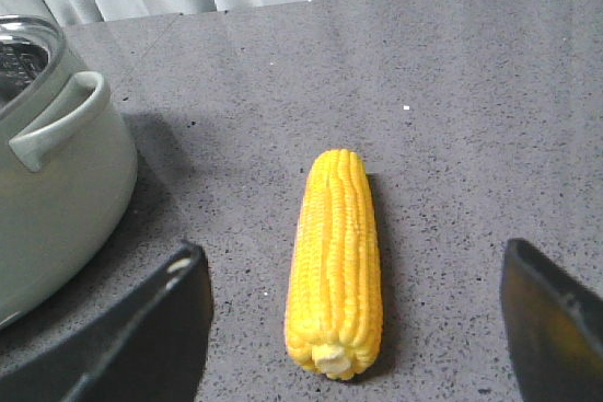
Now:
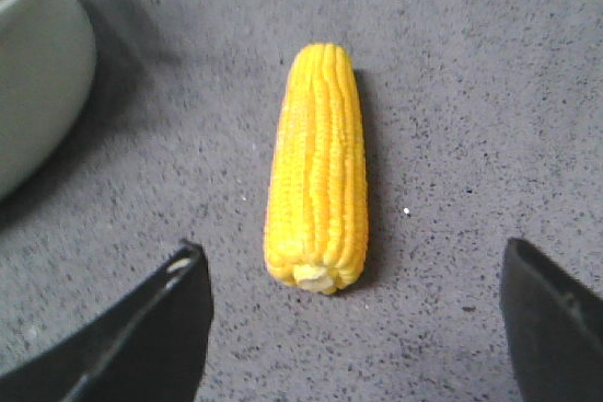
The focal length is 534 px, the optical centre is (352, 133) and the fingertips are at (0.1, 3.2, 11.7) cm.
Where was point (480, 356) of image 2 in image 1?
out of view
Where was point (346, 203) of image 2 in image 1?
[360, 284]
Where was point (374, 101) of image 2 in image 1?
[386, 201]
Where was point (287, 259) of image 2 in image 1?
[305, 337]
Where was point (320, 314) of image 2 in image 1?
out of view
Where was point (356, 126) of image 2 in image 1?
[368, 218]
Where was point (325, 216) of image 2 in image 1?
[341, 295]
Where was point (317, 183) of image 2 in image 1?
[333, 266]
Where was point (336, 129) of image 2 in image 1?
[350, 219]
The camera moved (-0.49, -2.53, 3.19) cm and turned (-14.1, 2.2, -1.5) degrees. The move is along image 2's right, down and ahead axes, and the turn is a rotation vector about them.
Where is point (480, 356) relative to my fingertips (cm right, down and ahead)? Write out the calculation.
In image 1: out of view, so can't triangulate
Depth by eye ≈ 24.9 cm
Right of the camera = (x - centre x) · depth / focal length = (480 - 352) · 24.9 / 534 = 6.0 cm
Down from the camera = (y - centre y) · depth / focal length = (356 - 133) · 24.9 / 534 = 10.4 cm
From the fingertips = (right, down, depth) - fingertips = (6.0, 10.4, 24.9) - (0.1, 3.2, 11.7) = (5.9, 7.2, 13.2) cm
Would closing now pinch that exact spot? no
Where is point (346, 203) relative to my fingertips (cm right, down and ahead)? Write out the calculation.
In image 1: (360, 284)
Lens distortion: small
With the camera's turn undone = (360, 284) rotated by (14.1, -2.2, 1.5) degrees = (337, 149)
Shift in y = 149 - 203 = -54 px
Pixels from centre = 149 - 133 = 16 px
Depth = (focal length · move down - pixels from centre · move ahead) / shift = (534 · (-2.53) - 16 · 3.19) / (-54) = (-1351.02 - 51.04) / (-54) = -1402.06 / (-54) = 26.0 cm
Right of the camera = (x - centre x) · depth / focal length = (346 - 352) · 26.0 / 534 = -0.3 cm
Down from the camera = (y - centre y) · depth / focal length = (203 - 133) · 26.0 / 534 = 3.4 cm
From the fingertips = (right, down, depth) - fingertips = (-0.3, 3.4, 26.0) - (0.1, 3.2, 11.7) = (-0.4, 0.2, 14.3) cm
Would closing now pinch that exact spot? no
